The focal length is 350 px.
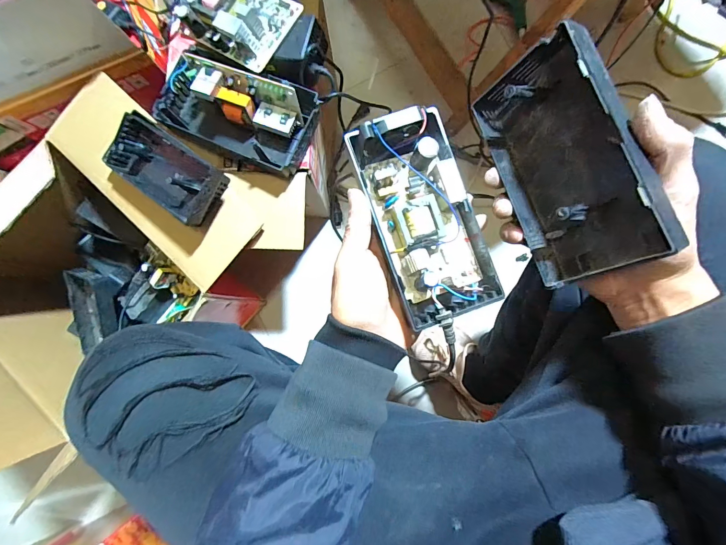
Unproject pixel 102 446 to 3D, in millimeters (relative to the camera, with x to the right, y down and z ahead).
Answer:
(-189, 126, 257)

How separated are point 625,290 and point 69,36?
30.05 inches

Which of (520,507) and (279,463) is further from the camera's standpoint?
(520,507)

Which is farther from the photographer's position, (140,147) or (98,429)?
(140,147)

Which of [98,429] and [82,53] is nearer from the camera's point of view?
[98,429]

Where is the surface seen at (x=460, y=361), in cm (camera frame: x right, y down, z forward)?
(17.3, 15.6, 62.5)

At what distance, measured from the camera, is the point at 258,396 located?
0.988 feet

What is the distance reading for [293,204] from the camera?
21.13 inches

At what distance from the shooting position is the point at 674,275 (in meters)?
0.245

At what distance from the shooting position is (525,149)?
29.4 cm

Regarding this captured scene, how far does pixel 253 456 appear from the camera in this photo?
249mm

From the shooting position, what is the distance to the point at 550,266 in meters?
0.280

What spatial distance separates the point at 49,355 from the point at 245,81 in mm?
562

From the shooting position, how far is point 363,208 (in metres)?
0.287

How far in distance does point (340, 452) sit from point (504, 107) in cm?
30.6

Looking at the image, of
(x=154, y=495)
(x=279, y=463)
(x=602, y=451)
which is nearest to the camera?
(x=279, y=463)

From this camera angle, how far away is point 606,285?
0.277 metres

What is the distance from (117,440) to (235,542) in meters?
0.114

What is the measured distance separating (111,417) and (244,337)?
0.419 feet

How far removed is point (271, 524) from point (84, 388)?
172 mm

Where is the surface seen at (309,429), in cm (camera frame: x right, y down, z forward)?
(-3.8, 11.3, 25.5)

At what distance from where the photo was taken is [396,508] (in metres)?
0.303

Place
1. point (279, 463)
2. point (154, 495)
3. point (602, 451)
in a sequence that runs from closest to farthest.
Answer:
1. point (279, 463)
2. point (154, 495)
3. point (602, 451)
